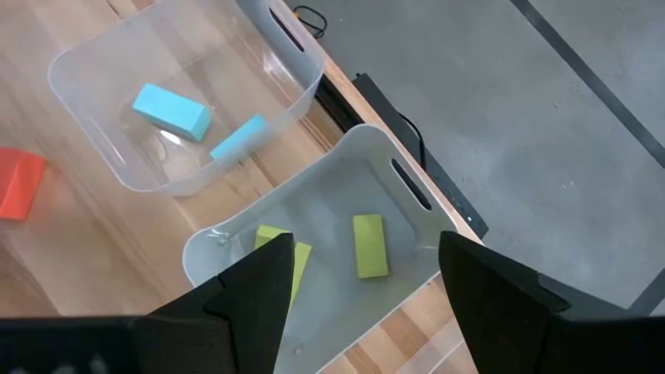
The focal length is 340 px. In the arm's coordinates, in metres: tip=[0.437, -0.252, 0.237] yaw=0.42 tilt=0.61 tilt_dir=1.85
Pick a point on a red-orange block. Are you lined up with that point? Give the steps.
Red-orange block: at (22, 164)
Spot straight below the gripper: (326, 264)
Error right in the picture ≈ -0.281 m
Error up in the picture ≈ 0.086 m
Picture right, in the arm's axes = (cos(yaw), sin(yaw)) = (cos(0.42), sin(0.42)) = (0.913, 0.408)
Picture up, in the arm's axes = (-sin(yaw), cos(yaw)) = (-0.408, 0.913)
Move = error right * picture right + error up * picture up = -0.281 * (0.913, 0.408) + 0.086 * (-0.408, 0.913) = (-0.292, -0.036) m
Target = tip + move = (0.437, -0.252) + (-0.292, -0.036) = (0.145, -0.288) m
Length of the move = sqrt((-0.292)^2 + (-0.036)^2) = 0.294 m
Lined up (within 0.02 m)? 0.294 >= 0.02, so no
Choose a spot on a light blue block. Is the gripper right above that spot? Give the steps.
Light blue block: at (174, 112)
Spot straight below the gripper: (326, 264)
Error right in the picture ≈ -0.151 m
Error up in the picture ≈ 0.140 m
Picture right, in the arm's axes = (cos(yaw), sin(yaw)) = (cos(0.42), sin(0.42)) = (0.913, 0.408)
Picture up, in the arm's axes = (-sin(yaw), cos(yaw)) = (-0.408, 0.913)
Move = error right * picture right + error up * picture up = -0.151 * (0.913, 0.408) + 0.140 * (-0.408, 0.913) = (-0.195, 0.066) m
Target = tip + move = (0.437, -0.252) + (-0.195, 0.066) = (0.242, -0.186) m
Length of the move = sqrt((-0.195)^2 + 0.066^2) = 0.206 m
Lined up (within 0.02 m)? 0.206 >= 0.02, so no
